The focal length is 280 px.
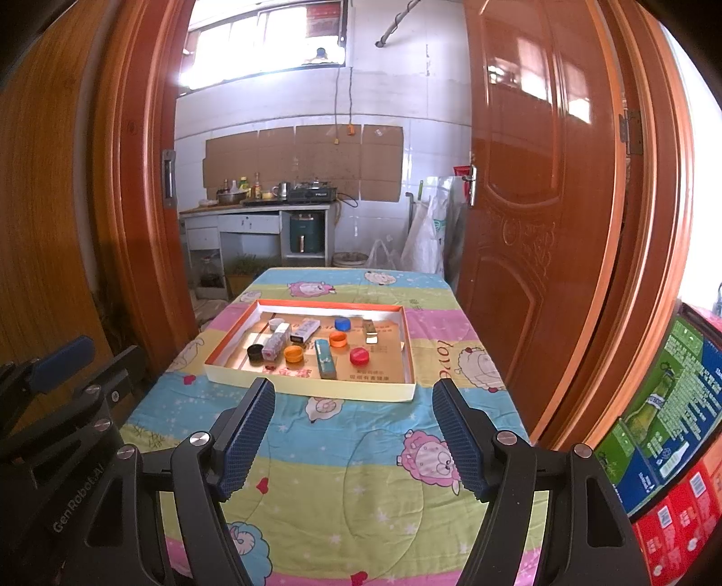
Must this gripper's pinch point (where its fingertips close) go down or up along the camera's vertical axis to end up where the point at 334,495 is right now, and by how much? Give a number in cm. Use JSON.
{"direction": "down", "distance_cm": 14.7}

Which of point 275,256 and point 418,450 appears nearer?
point 418,450

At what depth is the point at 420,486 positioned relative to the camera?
0.777 ft

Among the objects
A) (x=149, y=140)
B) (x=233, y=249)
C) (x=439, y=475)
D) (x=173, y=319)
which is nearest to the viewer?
(x=439, y=475)

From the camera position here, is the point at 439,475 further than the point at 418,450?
No

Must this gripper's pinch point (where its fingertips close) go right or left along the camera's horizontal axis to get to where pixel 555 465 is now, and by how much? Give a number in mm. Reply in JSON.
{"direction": "right", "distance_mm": 61}

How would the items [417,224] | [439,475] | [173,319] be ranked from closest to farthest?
1. [439,475]
2. [173,319]
3. [417,224]

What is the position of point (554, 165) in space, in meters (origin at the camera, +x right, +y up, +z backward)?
(0.495, 0.358, -0.493)

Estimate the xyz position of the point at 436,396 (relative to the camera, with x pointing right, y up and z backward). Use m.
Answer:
(0.034, -0.038, -0.111)

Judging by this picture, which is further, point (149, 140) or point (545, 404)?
point (545, 404)

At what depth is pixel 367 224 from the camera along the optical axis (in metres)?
2.217

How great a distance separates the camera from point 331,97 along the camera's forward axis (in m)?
1.803

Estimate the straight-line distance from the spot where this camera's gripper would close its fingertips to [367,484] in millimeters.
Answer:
180

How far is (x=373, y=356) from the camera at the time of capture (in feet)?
1.415

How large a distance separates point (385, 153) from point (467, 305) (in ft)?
4.984

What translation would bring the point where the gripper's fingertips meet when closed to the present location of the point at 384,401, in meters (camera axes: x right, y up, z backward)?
(0.036, -0.085, -0.221)

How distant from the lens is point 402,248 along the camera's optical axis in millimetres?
2261

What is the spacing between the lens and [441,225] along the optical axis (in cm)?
160.1

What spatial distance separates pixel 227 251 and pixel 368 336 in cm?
191.6

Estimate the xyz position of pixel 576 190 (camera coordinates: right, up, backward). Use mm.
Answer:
(494, 266, -436)

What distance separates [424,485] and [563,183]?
26.93 inches

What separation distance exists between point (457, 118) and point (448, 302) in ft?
6.757

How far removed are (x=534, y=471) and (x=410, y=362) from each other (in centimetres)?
33.5

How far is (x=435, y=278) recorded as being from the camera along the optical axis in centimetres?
78.7

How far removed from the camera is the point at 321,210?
6.049 ft

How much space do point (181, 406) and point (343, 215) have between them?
2.074 m

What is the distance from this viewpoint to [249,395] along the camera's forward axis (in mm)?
97
